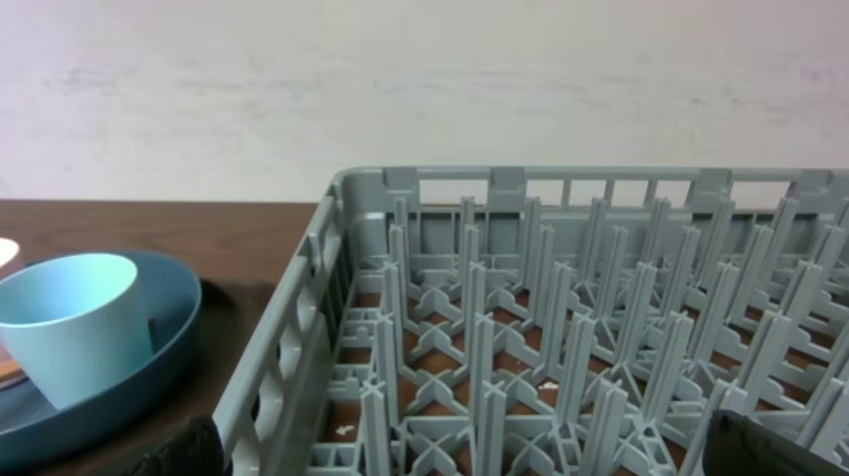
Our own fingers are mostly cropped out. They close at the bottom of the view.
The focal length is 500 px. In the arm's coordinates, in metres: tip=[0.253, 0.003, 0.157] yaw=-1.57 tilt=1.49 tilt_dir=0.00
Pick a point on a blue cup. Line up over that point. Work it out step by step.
Blue cup: pixel (72, 325)
Where the gripper would land: below the picture
Gap right in the picture: about -0.204 m
Gap up in the picture: about 0.148 m
Picture right, in the arm's axes = (cos(yaw), sin(yaw)) = (cos(-1.57), sin(-1.57)) = (0.001, -1.000)
Picture up, in the arm's axes = (-sin(yaw), cos(yaw)) = (1.000, 0.001)
Move = gap right * picture right + gap up * picture up = -0.204 * (0.001, -1.000) + 0.148 * (1.000, 0.001) = (0.148, 0.204) m
New position = tip + move = (0.253, 0.003) + (0.148, 0.204) = (0.401, 0.207) m
Length of the move = sqrt(0.148^2 + 0.204^2) = 0.252 m
Already lined up (within 0.02 m)? 0.252 >= 0.02, so no
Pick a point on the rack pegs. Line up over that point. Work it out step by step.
Rack pegs: pixel (581, 368)
Where the gripper would land: below the picture
Gap right in the picture: about 0.070 m
Gap up in the picture: about 0.152 m
Picture right, in the arm's axes = (cos(yaw), sin(yaw)) = (cos(-1.57), sin(-1.57)) = (0.001, -1.000)
Picture up, in the arm's axes = (-sin(yaw), cos(yaw)) = (1.000, 0.001)
Move = gap right * picture right + gap up * picture up = 0.070 * (0.001, -1.000) + 0.152 * (1.000, 0.001) = (0.152, -0.070) m
New position = tip + move = (0.253, 0.003) + (0.152, -0.070) = (0.405, -0.067) m
Length of the move = sqrt(0.152^2 + (-0.070)^2) = 0.167 m
Already lined up (within 0.02 m)? 0.167 >= 0.02, so no
